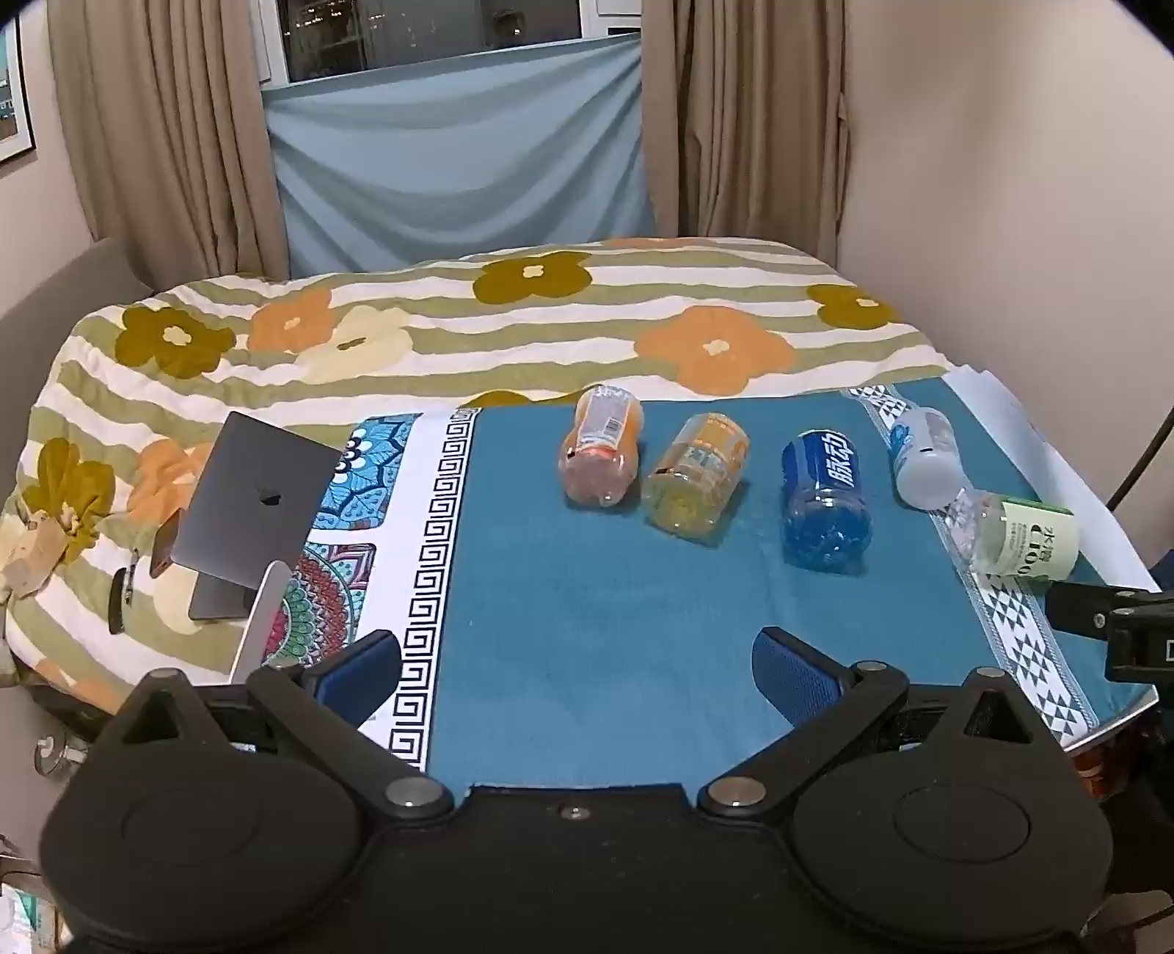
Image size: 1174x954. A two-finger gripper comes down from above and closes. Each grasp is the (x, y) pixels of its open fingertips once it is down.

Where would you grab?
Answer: [[550, 446], [660, 457]]

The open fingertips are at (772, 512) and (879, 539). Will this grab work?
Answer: Yes

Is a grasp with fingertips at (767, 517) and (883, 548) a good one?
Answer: Yes

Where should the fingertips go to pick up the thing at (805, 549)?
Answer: [[773, 487], [879, 542]]

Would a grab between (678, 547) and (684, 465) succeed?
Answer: No

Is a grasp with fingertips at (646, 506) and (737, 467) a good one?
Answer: No

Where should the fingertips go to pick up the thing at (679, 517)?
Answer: [[642, 470], [753, 498]]

